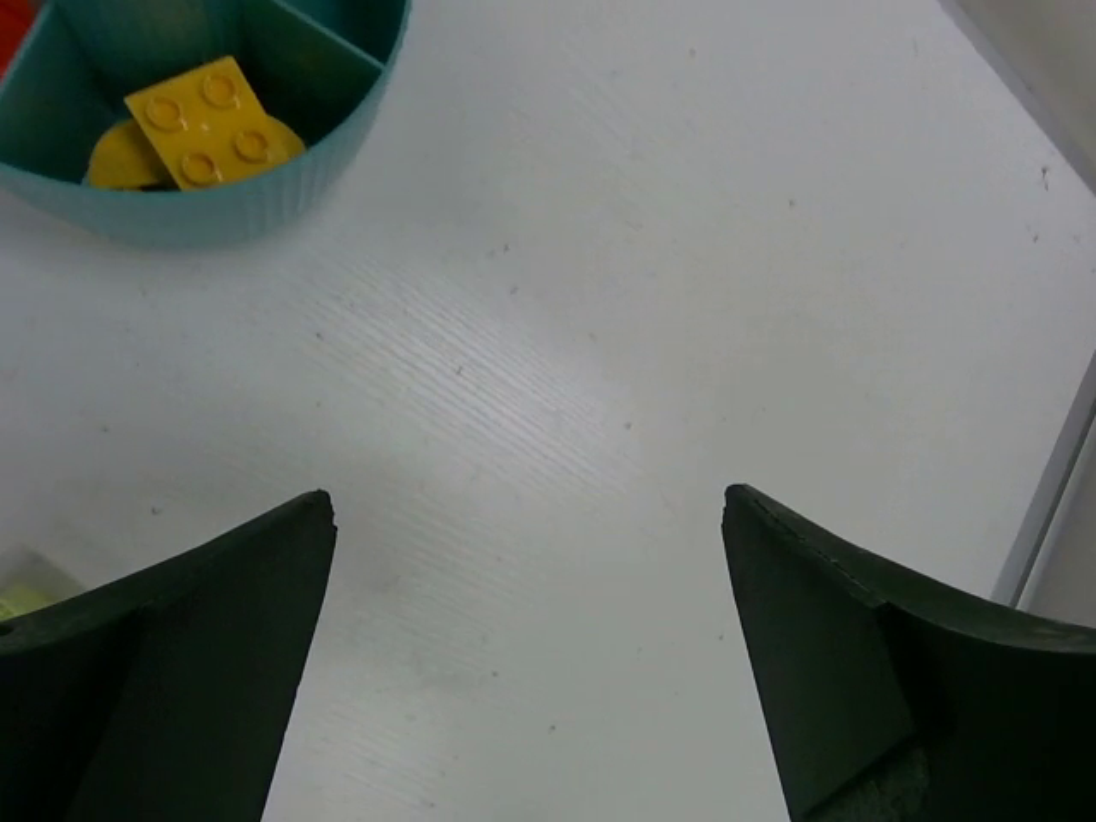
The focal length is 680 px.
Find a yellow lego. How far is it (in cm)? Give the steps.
Position in the image: (202, 120)
Endpoints: (160, 157), (255, 99)
Span in the image = √((255 − 160)² + (157 − 99)²) = 111 px
Actual span ≈ 3.1 cm
Distance from the camera = focal length × actual span / span in the image = 680 × 3.1 / 111 = 19.0 cm
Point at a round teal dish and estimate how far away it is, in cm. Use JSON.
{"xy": [317, 59], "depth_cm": 18.8}
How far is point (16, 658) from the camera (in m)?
0.063
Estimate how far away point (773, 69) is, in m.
0.353
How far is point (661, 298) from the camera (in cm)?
33.2
